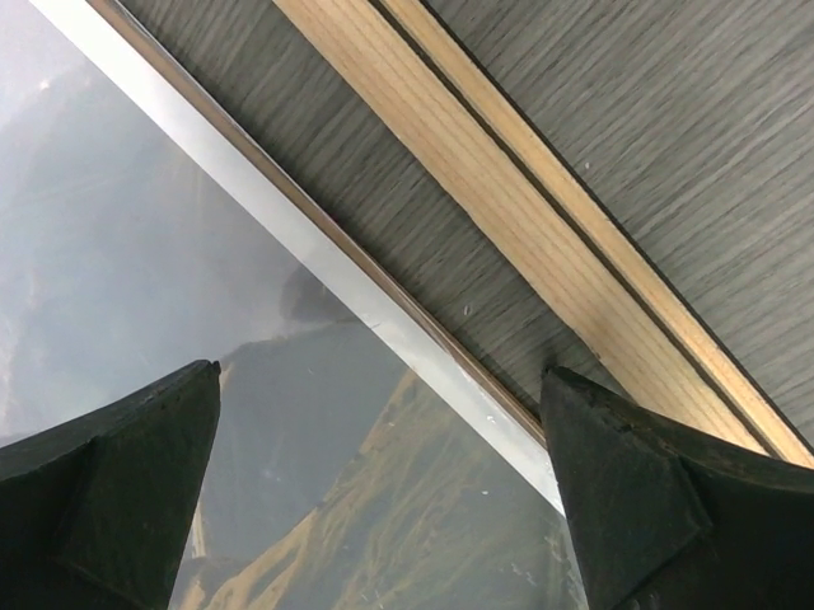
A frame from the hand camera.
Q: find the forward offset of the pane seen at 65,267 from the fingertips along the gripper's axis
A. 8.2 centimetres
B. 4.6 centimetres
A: B
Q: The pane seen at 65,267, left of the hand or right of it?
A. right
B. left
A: B
